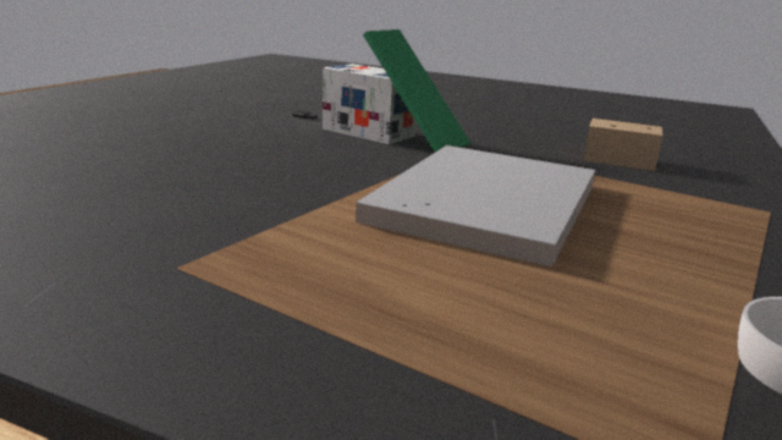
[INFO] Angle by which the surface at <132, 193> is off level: 0 deg
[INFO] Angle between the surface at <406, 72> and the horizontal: 47 deg
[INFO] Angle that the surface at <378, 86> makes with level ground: 90 deg
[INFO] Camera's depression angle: 22 deg
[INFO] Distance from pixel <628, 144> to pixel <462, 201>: 0.281 m
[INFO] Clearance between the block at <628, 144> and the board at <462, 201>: 0.098 m
